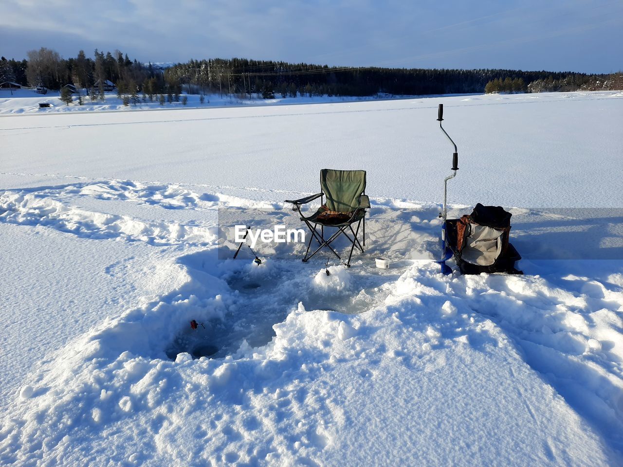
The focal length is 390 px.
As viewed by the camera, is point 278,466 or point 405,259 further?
point 405,259

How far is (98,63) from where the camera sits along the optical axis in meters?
56.6

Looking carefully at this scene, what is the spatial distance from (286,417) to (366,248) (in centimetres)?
222

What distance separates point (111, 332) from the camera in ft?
7.33

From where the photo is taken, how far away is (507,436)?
5.10ft

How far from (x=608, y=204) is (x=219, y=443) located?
4760mm

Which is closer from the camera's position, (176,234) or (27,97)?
(176,234)

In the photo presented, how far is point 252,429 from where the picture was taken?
1.60 metres

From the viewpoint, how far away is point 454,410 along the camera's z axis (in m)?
1.68

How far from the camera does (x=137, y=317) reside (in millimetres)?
2416

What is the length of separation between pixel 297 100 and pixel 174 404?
4573cm

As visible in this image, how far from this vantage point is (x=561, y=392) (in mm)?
1789

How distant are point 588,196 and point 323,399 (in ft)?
15.0

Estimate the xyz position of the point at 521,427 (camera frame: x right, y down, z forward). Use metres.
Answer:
(0.86, 0.80, 1.59)

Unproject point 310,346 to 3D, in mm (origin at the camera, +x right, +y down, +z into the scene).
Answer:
(-7, 620, 2135)

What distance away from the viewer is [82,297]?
8.96ft

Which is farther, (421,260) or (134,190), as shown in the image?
(134,190)

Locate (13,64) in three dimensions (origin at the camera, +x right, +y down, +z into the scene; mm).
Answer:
(-46099, -26121, 60094)

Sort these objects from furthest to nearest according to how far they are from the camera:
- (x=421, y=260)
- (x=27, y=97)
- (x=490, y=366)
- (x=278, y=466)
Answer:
(x=27, y=97), (x=421, y=260), (x=490, y=366), (x=278, y=466)

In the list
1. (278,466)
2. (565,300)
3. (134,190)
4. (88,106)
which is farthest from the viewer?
(88,106)

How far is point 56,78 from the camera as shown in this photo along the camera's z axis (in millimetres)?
57469

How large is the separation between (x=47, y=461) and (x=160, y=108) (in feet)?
131

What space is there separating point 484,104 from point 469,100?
3320 millimetres
